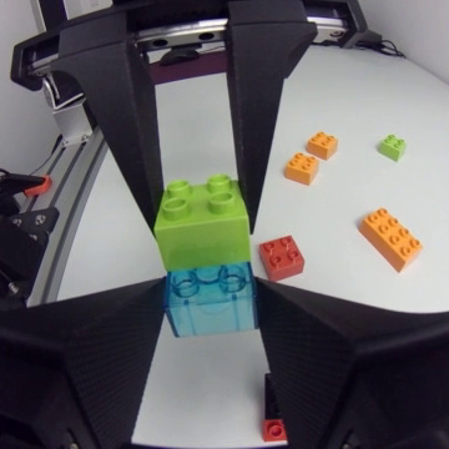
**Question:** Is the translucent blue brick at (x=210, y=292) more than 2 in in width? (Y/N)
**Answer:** N

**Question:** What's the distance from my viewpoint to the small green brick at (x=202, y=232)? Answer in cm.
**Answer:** 9.4 cm

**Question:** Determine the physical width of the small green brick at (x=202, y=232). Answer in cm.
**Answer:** 3.1 cm

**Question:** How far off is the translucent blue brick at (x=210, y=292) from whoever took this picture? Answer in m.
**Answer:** 0.094 m

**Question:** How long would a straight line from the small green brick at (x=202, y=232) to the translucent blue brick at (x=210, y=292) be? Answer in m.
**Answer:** 0.021 m

